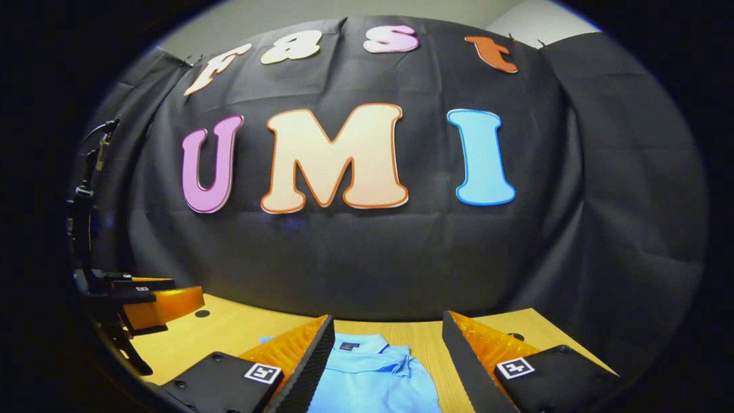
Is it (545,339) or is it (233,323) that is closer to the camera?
(545,339)

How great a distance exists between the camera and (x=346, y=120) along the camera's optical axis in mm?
508

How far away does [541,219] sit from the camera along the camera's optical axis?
464 millimetres

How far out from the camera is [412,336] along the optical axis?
0.406 m

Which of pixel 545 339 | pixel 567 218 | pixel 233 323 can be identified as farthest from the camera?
pixel 567 218

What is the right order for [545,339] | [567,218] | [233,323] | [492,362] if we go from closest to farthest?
[492,362] → [545,339] → [233,323] → [567,218]

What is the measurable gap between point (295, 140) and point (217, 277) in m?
0.507

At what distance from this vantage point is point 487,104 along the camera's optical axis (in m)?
0.507

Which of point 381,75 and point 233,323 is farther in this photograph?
point 381,75

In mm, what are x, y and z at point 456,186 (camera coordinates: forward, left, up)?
(480, -211, 56)

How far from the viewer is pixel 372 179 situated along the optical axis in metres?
0.490

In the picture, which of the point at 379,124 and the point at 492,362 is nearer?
the point at 492,362

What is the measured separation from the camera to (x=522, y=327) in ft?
1.116

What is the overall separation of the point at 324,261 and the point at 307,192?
0.617 ft

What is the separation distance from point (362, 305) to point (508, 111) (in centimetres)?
77.3

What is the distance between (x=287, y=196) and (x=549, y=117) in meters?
0.881

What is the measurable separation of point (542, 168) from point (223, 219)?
35.97 inches

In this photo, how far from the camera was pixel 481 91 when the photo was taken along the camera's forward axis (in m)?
0.513

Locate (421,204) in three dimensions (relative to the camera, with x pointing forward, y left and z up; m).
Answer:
(0.482, -0.125, 0.006)

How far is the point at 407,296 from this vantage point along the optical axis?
0.483m

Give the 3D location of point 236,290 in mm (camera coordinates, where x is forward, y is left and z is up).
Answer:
(515, 407, -272)

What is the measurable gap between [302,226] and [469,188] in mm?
409

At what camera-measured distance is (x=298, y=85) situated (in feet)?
1.692
